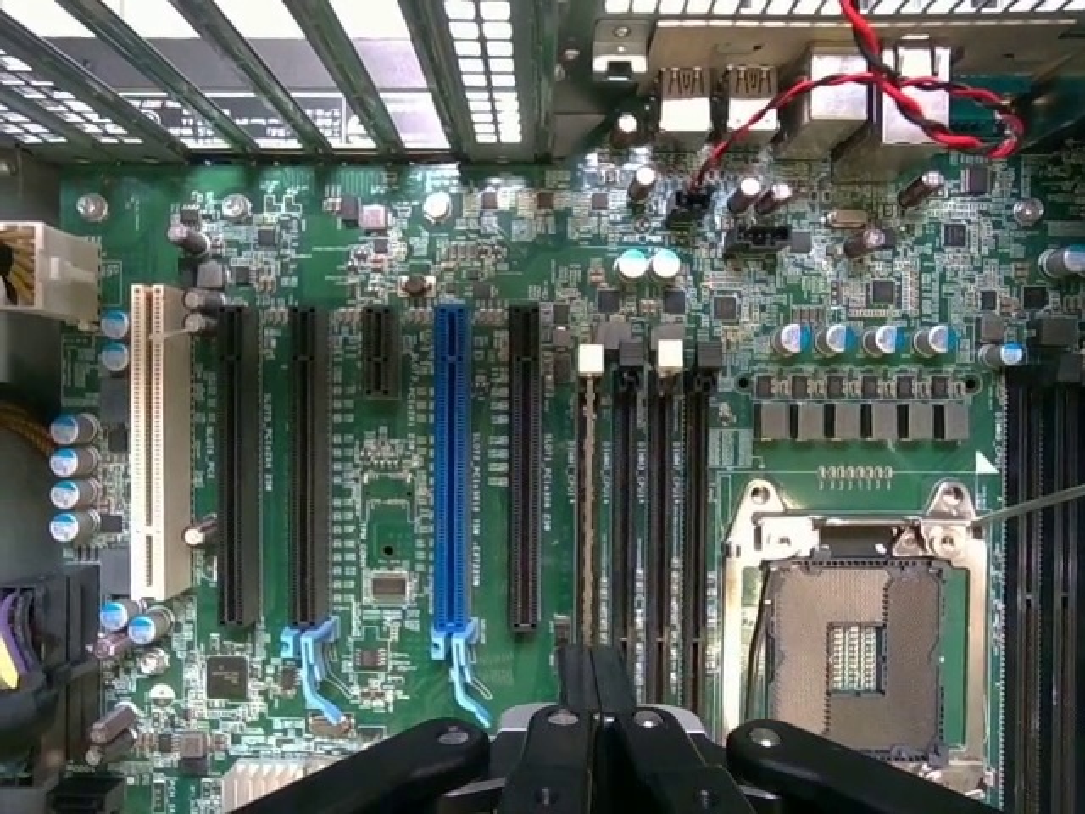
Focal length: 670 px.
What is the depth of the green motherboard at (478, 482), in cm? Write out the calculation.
Real size ≈ 26.1 cm
Edge pixels: (103, 487), (998, 476)
Size in the image = sqrt((998 - 103)^2 + (487 - 476)^2) = 895 px
Depth = focal length * real size / size in the image = 670 * 26.1 / 895 = 19.5 cm
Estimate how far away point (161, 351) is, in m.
0.178
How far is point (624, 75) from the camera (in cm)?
16.9
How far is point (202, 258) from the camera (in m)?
0.193
